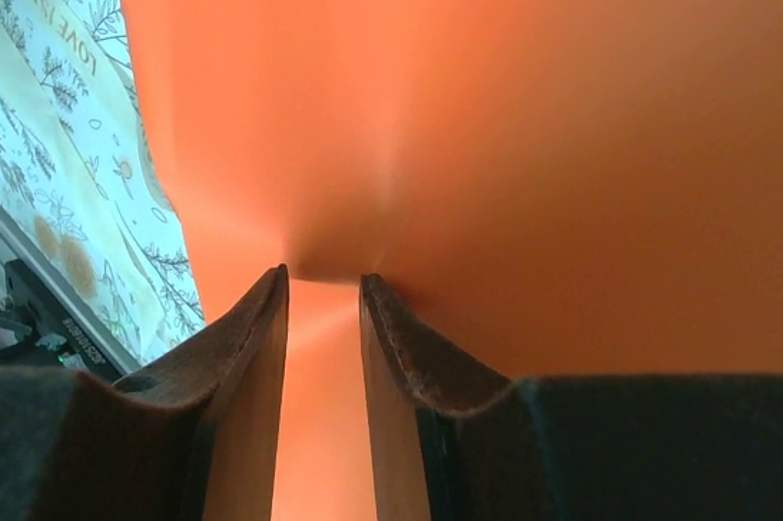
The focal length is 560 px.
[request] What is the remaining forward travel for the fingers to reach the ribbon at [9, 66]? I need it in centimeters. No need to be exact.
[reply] 18
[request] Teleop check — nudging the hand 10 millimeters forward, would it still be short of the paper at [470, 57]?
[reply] Yes
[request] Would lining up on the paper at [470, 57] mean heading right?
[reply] Yes
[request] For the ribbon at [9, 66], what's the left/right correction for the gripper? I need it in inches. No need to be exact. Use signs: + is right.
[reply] -7
